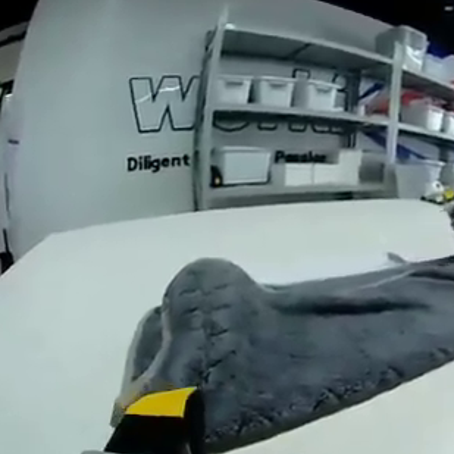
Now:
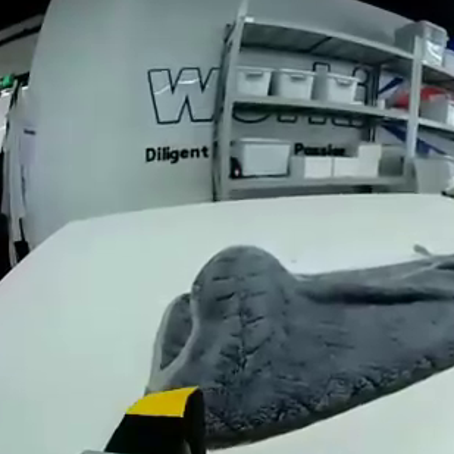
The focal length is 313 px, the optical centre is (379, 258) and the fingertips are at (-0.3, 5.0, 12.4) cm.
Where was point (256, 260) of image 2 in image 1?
[222, 272]
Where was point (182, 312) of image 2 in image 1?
[154, 325]
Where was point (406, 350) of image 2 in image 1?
[371, 361]
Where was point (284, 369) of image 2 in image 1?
[248, 382]
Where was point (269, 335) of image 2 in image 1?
[234, 348]
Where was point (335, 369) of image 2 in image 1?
[298, 381]
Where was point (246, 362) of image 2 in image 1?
[209, 375]
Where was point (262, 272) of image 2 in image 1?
[228, 285]
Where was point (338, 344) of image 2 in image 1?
[303, 356]
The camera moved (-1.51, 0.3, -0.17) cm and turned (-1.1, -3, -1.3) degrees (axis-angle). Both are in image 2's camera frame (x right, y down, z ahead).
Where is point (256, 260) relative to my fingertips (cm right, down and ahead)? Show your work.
Same point in image 1: (222, 272)
Lens distortion: too large to triangulate
Depth ≈ 23.3 cm
Right of the camera ≈ -9.7 cm
Down from the camera ≈ 0.2 cm
Offset = (right, down, depth) − fingertips = (-9.7, 0.2, 23.3) − (-0.3, 5.0, 12.4) = (-9.4, -4.8, 10.9) cm
Between the fingers? no
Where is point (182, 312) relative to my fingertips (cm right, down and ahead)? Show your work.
Same point in image 1: (154, 325)
Lens distortion: too large to triangulate
Depth ≈ 23.4 cm
Right of the camera ≈ -17.4 cm
Down from the camera ≈ 4.8 cm
Offset = (right, down, depth) − fingertips = (-17.4, 4.8, 23.4) − (-0.3, 5.0, 12.4) = (-17.1, -0.2, 11.0) cm
Between the fingers? no
